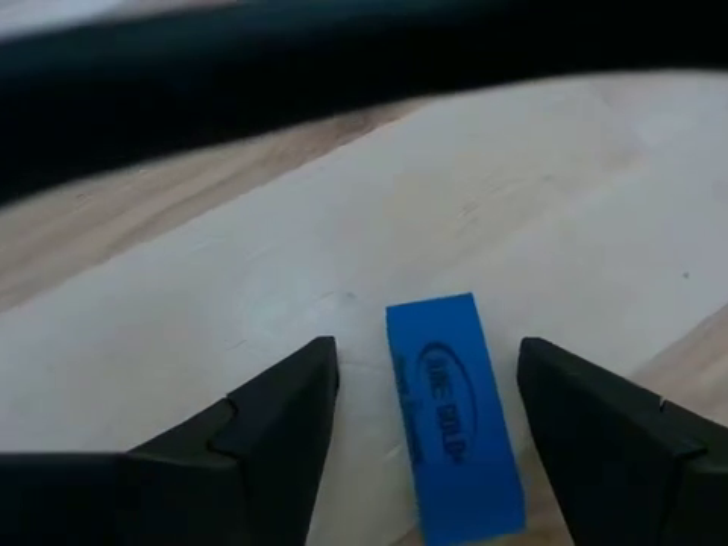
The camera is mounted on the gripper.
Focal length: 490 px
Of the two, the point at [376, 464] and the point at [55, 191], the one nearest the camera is the point at [376, 464].
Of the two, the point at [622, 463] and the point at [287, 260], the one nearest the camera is the point at [622, 463].
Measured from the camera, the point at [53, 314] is 105 mm away.
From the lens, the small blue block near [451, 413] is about 91 mm away.
